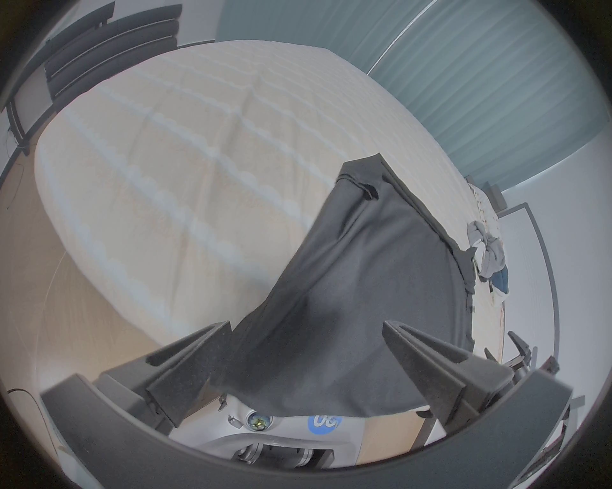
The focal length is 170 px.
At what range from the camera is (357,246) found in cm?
18.9

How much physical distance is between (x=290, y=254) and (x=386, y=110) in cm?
69.7

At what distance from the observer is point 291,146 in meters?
0.205

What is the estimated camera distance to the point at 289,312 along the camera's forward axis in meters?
0.134

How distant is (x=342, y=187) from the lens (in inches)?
7.99

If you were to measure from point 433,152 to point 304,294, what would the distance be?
3.052 feet

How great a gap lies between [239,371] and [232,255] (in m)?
0.097

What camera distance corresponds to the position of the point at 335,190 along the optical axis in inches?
7.85

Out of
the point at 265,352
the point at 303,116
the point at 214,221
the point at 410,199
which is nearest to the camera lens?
the point at 265,352

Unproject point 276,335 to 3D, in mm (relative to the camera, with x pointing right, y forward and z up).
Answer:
(-24, 123, -74)

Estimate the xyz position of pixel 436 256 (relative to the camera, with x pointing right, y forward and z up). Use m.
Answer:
(0.269, 0.284, -0.025)

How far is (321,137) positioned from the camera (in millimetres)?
239

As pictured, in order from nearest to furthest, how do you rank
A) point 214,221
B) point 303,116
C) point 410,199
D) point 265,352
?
point 265,352 < point 214,221 < point 303,116 < point 410,199

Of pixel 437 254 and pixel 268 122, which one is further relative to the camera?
pixel 437 254

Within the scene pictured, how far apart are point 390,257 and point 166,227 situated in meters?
0.255

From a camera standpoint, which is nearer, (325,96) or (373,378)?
(373,378)

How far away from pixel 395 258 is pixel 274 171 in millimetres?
195

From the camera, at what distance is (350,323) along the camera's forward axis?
154mm

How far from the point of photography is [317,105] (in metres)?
0.273

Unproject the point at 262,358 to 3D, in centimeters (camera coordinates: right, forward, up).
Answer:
(-3.5, 11.5, -9.2)

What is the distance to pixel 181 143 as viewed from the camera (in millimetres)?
140

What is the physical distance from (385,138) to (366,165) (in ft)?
0.690
